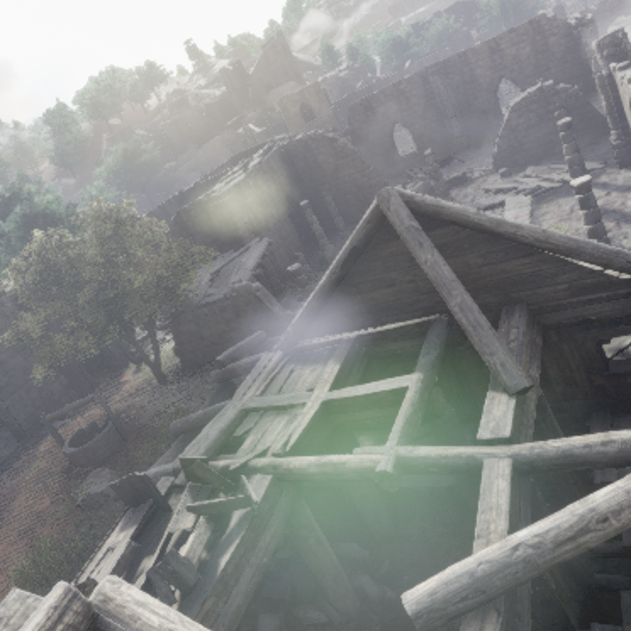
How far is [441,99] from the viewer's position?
1606 inches

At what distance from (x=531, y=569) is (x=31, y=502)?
15.9 m

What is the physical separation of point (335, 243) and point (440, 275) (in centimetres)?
2610

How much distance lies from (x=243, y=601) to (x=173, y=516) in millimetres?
1876

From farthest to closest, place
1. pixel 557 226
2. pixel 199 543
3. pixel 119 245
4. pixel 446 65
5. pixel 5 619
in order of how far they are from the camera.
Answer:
pixel 446 65
pixel 557 226
pixel 119 245
pixel 199 543
pixel 5 619

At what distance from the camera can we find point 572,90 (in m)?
30.3

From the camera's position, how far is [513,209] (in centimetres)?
2686

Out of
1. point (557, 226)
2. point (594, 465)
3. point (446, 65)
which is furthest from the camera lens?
point (446, 65)

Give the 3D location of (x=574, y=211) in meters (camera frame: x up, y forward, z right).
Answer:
(4.69, 24.57, 11.23)

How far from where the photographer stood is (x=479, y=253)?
11.5 m

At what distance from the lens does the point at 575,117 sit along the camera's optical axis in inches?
1219

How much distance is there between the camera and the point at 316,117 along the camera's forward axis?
229 feet

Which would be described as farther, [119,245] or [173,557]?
[119,245]

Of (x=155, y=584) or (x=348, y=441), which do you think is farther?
(x=348, y=441)

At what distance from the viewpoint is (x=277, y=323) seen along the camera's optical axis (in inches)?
777

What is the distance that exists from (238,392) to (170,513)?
12.2 feet

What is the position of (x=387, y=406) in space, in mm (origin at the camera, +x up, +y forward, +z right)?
(-1731, 11117, 1371)

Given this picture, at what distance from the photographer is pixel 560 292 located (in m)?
11.3

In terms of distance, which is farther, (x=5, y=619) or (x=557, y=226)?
(x=557, y=226)

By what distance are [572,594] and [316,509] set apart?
5.99 metres

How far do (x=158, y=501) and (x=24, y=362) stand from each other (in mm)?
16252

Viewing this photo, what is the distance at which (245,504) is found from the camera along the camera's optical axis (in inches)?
370

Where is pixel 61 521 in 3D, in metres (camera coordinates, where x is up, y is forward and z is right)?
(-5.71, 15.29, -7.15)
